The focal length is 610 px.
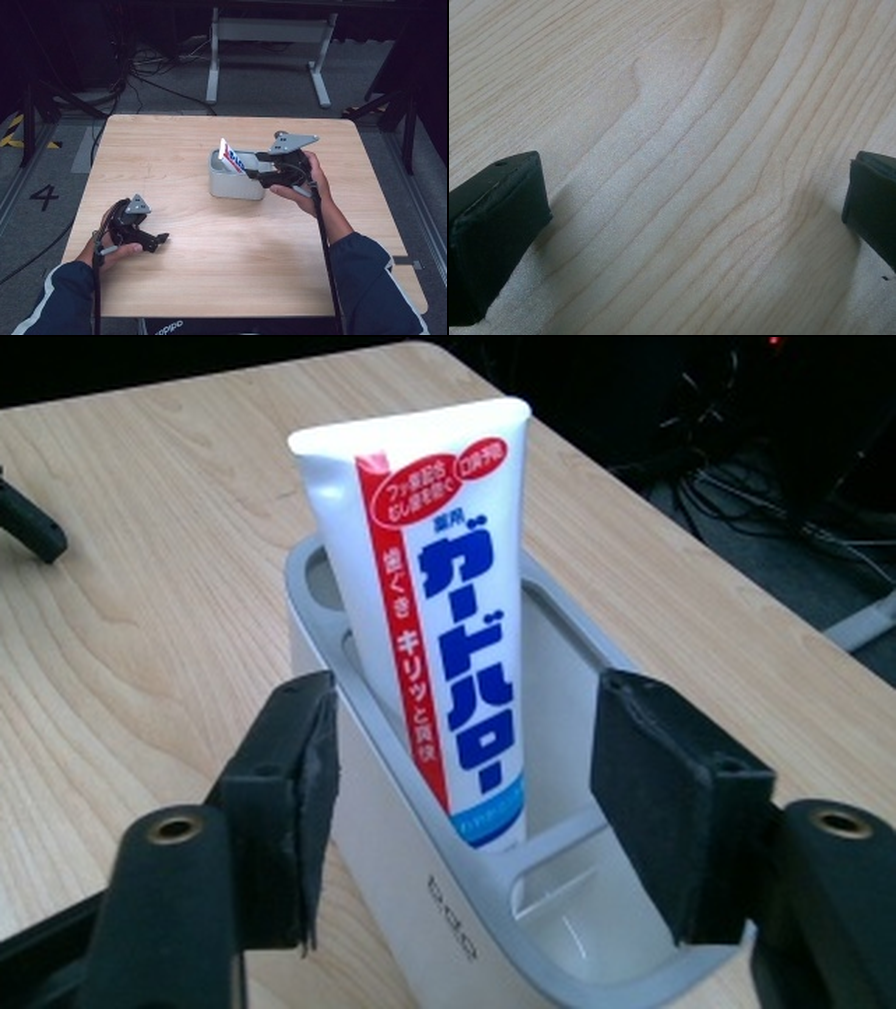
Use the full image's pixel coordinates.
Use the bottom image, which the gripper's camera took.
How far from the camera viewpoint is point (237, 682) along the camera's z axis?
283 mm

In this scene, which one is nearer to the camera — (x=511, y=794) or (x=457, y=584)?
(x=457, y=584)

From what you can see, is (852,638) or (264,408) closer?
(264,408)

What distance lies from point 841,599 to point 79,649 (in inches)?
67.36

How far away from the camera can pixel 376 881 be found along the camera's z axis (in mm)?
199

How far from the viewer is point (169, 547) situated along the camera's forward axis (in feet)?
1.085

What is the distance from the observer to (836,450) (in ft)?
5.270

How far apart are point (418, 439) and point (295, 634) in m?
0.071

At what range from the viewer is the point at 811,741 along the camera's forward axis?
32.4 cm

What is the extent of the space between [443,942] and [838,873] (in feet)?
0.365

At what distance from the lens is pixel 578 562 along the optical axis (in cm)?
38.3

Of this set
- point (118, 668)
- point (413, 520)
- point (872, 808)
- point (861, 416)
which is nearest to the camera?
point (413, 520)

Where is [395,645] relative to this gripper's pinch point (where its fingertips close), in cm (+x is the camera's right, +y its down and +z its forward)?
(-1.5, -1.3, 3.2)

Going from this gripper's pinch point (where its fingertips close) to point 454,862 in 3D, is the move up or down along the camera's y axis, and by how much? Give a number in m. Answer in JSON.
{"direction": "down", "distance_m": 0.033}

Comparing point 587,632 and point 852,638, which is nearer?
point 587,632

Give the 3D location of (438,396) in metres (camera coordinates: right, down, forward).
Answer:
(-0.008, -0.220, 0.483)

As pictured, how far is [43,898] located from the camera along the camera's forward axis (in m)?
0.210

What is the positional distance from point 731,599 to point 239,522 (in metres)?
0.304

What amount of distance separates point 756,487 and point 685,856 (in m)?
2.010

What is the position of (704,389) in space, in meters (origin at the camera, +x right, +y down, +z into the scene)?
(0.648, -0.722, 1.571)

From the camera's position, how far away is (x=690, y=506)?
169.0cm

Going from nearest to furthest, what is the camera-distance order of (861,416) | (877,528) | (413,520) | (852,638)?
(413,520) → (852,638) → (861,416) → (877,528)

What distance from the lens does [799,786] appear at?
305mm

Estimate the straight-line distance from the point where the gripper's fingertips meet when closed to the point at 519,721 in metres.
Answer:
0.056

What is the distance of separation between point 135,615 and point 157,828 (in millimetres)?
270

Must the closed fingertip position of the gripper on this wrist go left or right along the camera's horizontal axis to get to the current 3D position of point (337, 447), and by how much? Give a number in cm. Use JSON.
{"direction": "left", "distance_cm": 2.6}

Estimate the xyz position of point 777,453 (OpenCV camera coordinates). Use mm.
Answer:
(940, -631, 1785)
